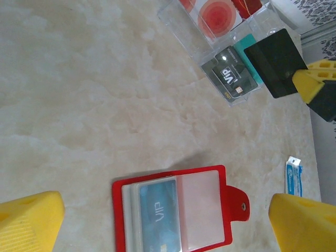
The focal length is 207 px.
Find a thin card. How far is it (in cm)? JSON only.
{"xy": [276, 60], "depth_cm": 25.8}
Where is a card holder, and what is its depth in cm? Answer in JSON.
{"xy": [201, 210], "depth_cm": 27.3}
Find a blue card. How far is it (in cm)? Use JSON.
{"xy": [157, 213], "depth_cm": 23.4}
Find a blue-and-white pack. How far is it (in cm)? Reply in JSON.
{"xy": [294, 178], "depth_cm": 49.2}
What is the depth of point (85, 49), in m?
0.223
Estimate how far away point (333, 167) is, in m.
0.637
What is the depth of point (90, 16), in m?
0.231
